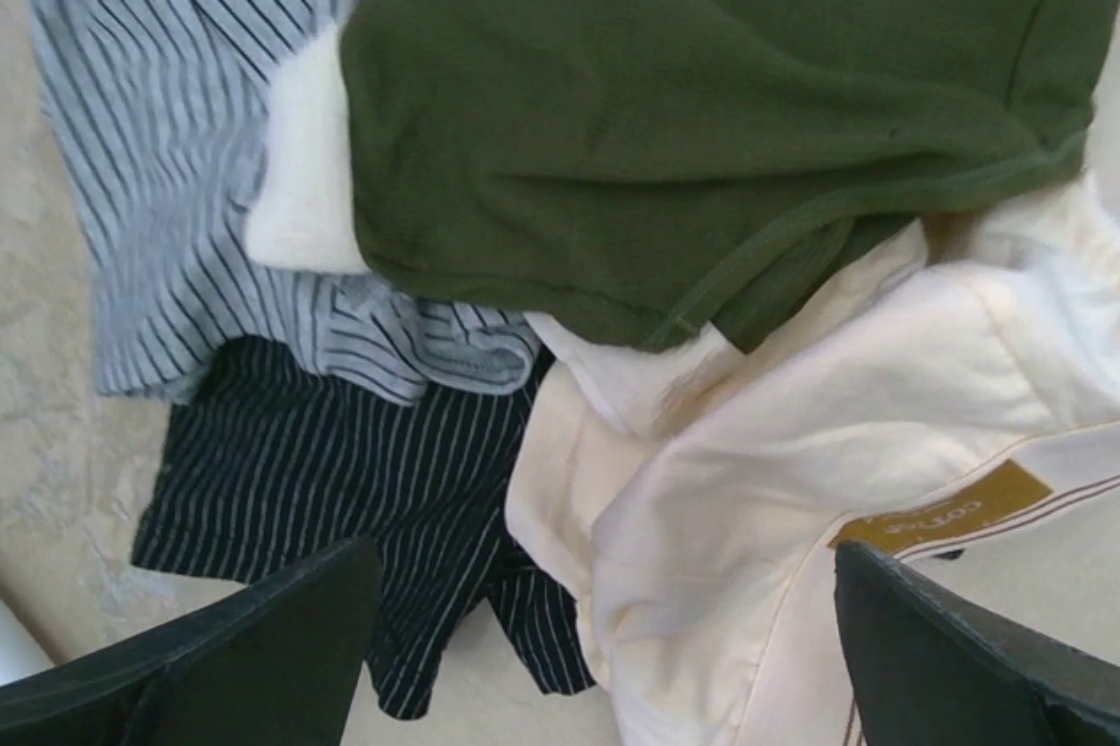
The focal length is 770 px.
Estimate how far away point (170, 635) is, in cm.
9.6
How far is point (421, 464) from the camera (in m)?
0.260
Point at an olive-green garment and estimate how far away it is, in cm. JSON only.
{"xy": [634, 159], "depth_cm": 17.9}
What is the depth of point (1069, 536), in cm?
24.8
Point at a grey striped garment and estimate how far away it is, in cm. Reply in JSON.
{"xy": [154, 66], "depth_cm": 24.0}
